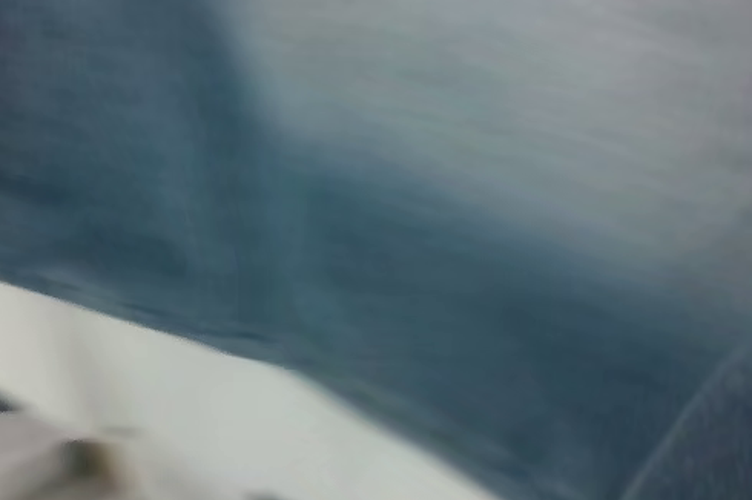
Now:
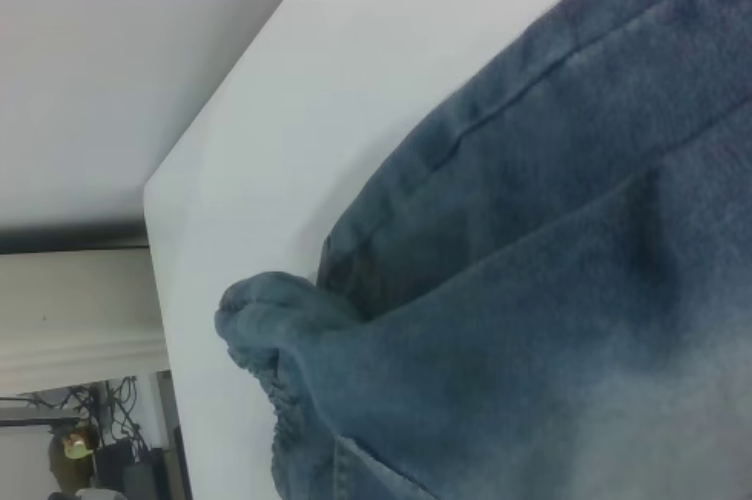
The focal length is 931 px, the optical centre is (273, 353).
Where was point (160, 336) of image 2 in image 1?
out of view
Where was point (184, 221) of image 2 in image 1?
out of view
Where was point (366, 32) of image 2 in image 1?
out of view
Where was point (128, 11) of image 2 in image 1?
out of view
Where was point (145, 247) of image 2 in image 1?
out of view
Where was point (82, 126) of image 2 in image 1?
out of view
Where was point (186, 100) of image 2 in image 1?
out of view
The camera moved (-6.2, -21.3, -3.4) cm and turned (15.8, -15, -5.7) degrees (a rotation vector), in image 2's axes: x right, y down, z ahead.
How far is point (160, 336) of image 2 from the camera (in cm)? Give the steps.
In image 1: out of view, so can't triangulate
Estimated depth ≈ 92.5 cm
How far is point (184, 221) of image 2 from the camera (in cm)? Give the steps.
In image 1: out of view, so can't triangulate
Estimated depth ≈ 76.3 cm
